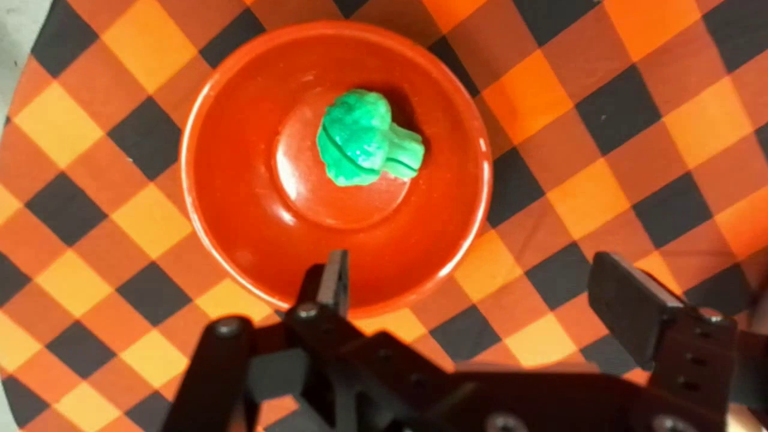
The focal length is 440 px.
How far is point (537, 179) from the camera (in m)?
0.286
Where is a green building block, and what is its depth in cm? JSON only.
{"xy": [357, 138], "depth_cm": 22.4}
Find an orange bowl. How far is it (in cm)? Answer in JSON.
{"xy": [234, 156], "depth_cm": 26.9}
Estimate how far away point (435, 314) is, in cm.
32.5
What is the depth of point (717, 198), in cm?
28.8
